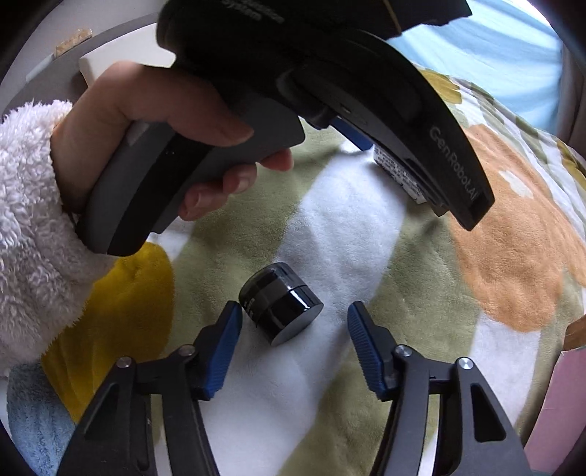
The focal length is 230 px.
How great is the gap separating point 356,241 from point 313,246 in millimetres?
27

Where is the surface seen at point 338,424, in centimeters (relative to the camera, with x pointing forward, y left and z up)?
(9.0, -2.4, -9.1)

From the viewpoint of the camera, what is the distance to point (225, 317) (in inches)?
4.03

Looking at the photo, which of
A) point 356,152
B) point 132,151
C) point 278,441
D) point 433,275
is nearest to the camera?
point 132,151

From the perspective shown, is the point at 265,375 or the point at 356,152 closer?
the point at 265,375

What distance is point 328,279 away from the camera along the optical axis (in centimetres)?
13.0

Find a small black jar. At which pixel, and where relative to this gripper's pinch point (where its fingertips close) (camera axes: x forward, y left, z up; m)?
(280, 303), offset (-0.026, 0.007, 0.012)

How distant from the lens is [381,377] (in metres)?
0.07

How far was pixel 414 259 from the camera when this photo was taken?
0.407 ft

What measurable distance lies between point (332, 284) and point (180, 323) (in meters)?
0.10

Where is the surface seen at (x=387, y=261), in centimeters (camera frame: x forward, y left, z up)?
(12.7, -5.7, -0.7)

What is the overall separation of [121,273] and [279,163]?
0.16 meters

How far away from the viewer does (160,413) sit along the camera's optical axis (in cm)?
8.9

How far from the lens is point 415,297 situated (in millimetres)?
115

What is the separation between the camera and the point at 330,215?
144 millimetres

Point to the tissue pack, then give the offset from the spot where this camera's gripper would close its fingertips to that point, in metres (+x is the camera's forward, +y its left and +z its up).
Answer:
(397, 172), offset (0.019, -0.077, 0.094)

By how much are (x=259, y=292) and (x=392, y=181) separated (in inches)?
4.97

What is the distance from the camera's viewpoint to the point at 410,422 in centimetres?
4.3

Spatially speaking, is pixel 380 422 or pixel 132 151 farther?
pixel 380 422
